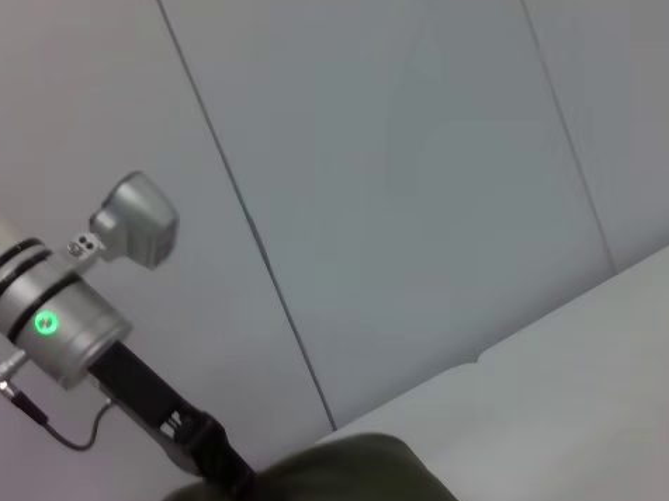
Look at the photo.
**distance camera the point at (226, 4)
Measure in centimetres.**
83.9

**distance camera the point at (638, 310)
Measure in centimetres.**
83.9

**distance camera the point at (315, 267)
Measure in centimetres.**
87.2

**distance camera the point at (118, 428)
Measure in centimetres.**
81.6

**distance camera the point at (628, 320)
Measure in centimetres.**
82.5

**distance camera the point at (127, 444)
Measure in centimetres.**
81.9

